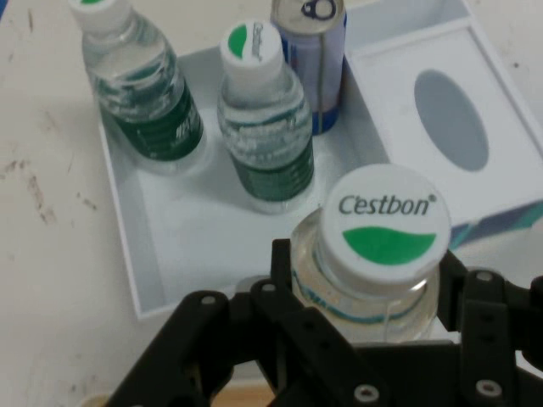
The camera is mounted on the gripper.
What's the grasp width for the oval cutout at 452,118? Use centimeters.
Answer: I'd say 3.9 cm.
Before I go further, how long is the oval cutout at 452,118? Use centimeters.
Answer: around 8.3 cm
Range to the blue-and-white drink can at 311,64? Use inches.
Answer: That's 14.1 in.
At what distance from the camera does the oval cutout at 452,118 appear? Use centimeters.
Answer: Close to 36.7 cm.
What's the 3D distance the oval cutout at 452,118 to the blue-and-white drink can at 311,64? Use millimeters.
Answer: The distance is about 108 mm.
